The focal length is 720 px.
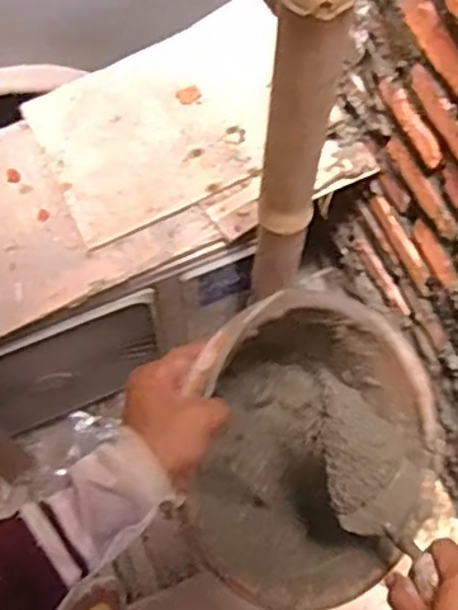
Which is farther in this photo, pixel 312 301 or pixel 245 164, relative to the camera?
pixel 245 164

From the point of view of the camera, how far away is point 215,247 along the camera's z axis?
44.52 inches

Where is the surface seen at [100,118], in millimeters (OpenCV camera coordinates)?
(-205, -298, 1163)

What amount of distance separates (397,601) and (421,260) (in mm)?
725

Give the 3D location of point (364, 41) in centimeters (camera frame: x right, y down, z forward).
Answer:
(19.6, -38.0, 104.3)

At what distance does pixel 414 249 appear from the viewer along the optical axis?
1.178m

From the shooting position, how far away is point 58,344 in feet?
3.855

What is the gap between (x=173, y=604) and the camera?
132.9cm

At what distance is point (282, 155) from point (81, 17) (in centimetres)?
68.7

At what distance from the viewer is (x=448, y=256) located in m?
1.084

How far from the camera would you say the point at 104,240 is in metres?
1.107

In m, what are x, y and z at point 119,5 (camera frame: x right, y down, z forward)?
(-0.189, -0.520, 1.265)

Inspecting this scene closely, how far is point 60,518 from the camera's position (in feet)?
1.607

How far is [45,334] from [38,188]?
0.744ft

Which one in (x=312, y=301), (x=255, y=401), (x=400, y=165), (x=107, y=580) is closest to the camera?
(x=312, y=301)

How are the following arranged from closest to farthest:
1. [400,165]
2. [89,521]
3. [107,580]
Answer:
1. [89,521]
2. [400,165]
3. [107,580]

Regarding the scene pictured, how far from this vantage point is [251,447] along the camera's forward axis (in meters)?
0.719

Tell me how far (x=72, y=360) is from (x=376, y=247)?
57.6 cm

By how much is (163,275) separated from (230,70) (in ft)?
1.149

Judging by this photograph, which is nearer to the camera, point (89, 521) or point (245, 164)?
point (89, 521)

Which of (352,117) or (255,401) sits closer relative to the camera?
(255,401)

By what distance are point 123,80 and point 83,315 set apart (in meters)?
0.390

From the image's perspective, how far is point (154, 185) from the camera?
1135 millimetres
